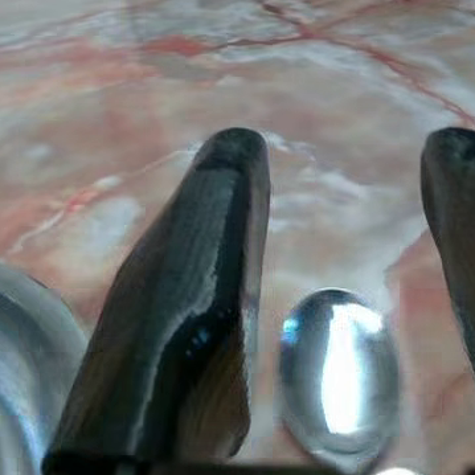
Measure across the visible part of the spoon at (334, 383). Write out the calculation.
Real size ≈ 3.8 cm
Edge pixels: (281, 383), (398, 383)
Size in the image = 398 − 281 = 117 px
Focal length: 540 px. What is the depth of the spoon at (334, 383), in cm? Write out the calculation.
Depth = focal length × real size ÷ size in the image = 540 × 3.8 ÷ 117 = 17.5 cm
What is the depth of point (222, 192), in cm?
7.1
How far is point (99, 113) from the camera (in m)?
0.364
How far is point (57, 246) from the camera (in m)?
0.248
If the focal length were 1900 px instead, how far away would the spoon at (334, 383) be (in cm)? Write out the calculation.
Depth = focal length × real size ÷ size in the image = 1900 × 3.8 ÷ 117 = 61.7 cm
